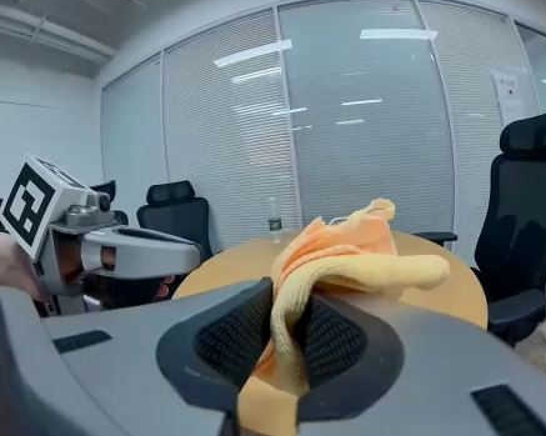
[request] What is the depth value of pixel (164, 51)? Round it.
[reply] ~4 feet
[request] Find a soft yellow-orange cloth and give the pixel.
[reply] (344, 249)
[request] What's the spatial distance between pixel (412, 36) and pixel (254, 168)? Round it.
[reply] ~5 feet
